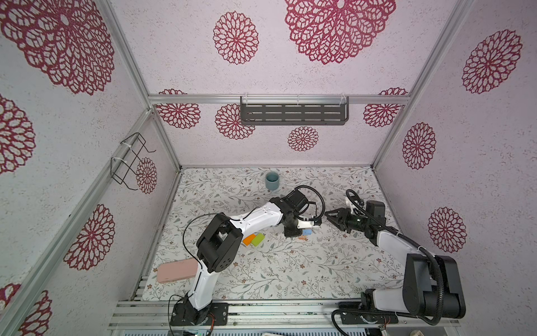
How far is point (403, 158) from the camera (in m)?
1.043
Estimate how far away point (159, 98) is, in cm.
93.7
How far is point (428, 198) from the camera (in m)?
0.873
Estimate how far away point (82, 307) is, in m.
0.636
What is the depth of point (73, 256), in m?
0.606
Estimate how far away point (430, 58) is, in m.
0.822
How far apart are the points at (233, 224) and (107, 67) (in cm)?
72.6
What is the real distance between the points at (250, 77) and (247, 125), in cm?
24.5
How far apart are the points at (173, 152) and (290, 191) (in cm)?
69.7
